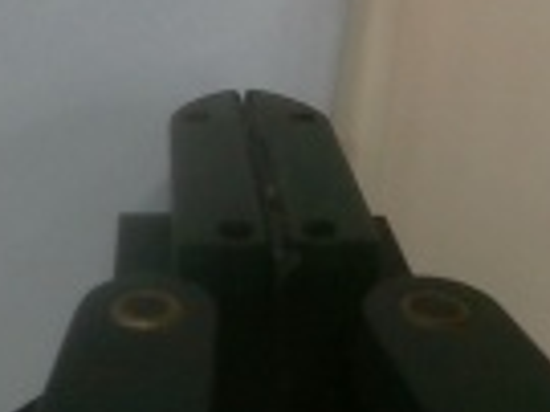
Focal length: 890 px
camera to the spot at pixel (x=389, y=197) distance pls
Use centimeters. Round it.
11
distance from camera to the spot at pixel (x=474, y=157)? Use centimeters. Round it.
11
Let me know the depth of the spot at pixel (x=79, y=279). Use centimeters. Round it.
11
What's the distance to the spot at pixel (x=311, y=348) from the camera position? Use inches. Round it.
3
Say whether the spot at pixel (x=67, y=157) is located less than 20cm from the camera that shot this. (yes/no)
Yes.
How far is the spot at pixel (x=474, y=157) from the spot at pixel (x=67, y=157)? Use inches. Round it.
2
